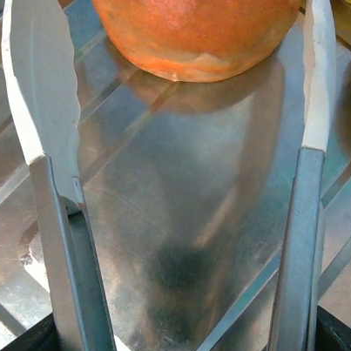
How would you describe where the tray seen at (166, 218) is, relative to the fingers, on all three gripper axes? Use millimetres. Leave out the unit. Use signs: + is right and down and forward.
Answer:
(-9, 0, 59)
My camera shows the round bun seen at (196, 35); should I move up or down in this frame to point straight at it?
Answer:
up
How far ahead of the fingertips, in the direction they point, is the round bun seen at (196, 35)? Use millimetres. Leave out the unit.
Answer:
74
